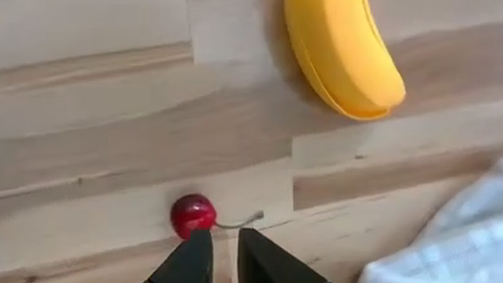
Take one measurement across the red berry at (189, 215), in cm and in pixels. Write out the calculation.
Real span ≈ 2.4 cm
Endpoints: (171, 224), (213, 204)
Apparent span = sqrt((213 - 171)^2 + (224 - 204)^2) = 47 px
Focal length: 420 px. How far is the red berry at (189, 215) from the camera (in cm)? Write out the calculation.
Distance from the camera = focal length * real span / apparent span = 420 * 2.4 / 47 = 21.4 cm
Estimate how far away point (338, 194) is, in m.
0.244
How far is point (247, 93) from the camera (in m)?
0.211
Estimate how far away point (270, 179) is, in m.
0.232
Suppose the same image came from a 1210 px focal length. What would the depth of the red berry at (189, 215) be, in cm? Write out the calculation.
Distance from the camera = focal length * real span / apparent span = 1210 * 2.4 / 47 = 61.8 cm
